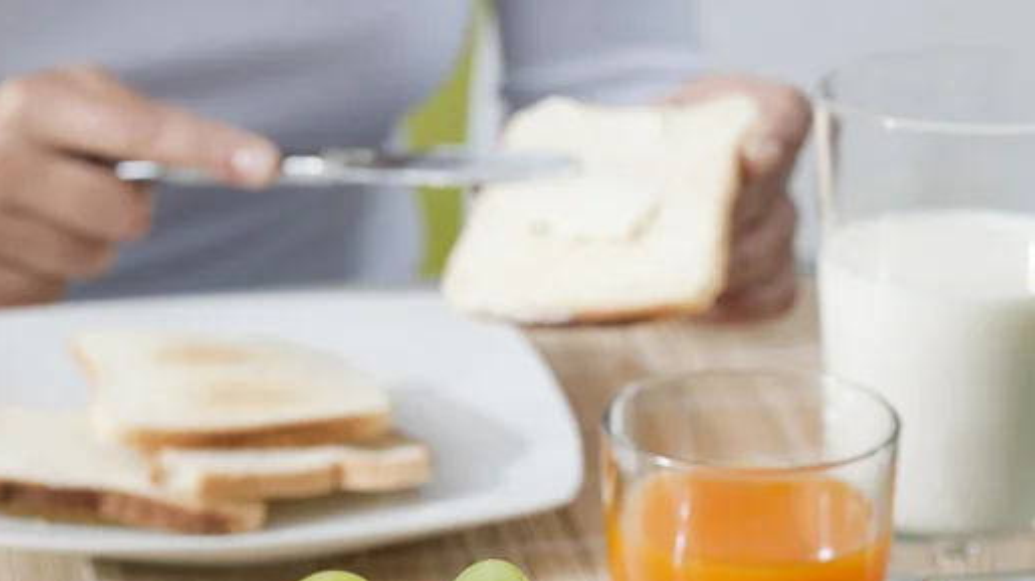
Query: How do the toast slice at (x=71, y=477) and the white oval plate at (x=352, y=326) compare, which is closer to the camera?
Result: the toast slice
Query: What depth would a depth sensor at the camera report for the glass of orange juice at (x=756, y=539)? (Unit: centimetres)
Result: 76.3cm
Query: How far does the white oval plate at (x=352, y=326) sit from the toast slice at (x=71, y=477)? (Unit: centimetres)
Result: 18.7cm
